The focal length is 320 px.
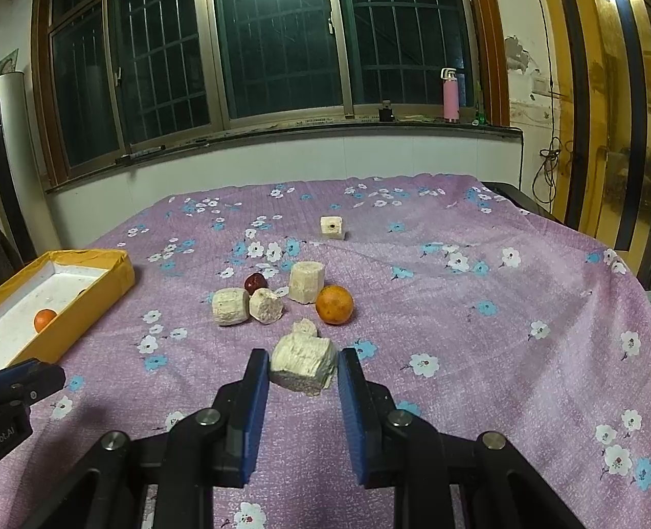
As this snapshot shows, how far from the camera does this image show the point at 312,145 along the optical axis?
125.0 centimetres

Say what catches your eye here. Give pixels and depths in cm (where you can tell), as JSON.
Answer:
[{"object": "pink bottle", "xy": [450, 95], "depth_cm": 107.0}, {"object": "red date", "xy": [254, 282]}, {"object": "lone pale chunk", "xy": [332, 228], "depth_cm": 38.9}]

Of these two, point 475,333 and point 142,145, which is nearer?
point 475,333

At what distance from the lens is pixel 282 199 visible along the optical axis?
0.607 meters

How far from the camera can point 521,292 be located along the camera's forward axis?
0.266 metres

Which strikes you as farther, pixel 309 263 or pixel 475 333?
pixel 309 263

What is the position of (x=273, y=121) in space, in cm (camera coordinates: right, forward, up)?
(-22.9, 132.9, 66.0)

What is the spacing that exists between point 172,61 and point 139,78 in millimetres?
233

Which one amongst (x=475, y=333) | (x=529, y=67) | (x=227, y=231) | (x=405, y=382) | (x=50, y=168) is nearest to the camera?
(x=405, y=382)

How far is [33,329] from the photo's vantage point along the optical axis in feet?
0.842

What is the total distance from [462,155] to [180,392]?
4.322ft

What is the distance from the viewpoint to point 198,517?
0.137 ft

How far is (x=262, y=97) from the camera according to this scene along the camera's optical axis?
131.9cm

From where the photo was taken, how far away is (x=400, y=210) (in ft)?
1.543

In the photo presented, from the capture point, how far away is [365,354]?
8.86 inches

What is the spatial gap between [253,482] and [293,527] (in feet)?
0.116

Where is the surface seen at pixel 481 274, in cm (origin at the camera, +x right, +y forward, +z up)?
(16.6, 30.5, -0.9)
